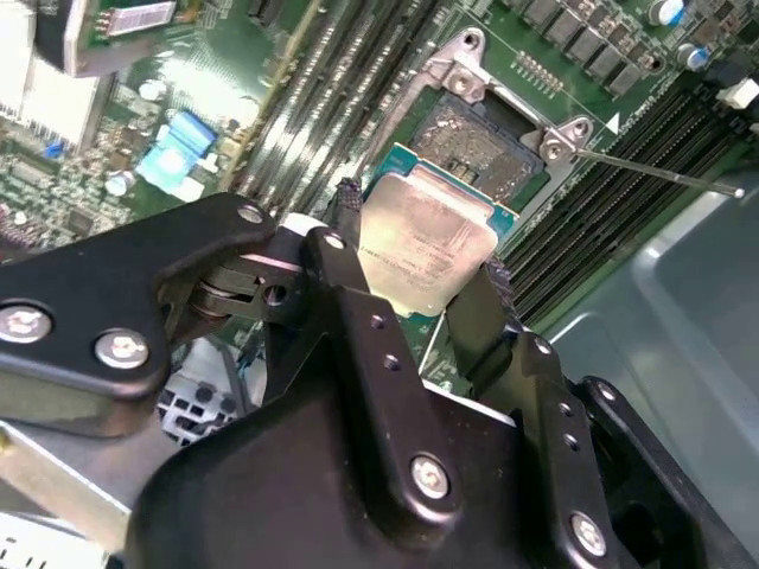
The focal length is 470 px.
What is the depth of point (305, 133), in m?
0.188
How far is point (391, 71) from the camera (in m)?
0.175
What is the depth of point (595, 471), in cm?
8.1
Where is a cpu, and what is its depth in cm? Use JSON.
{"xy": [434, 230], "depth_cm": 14.2}
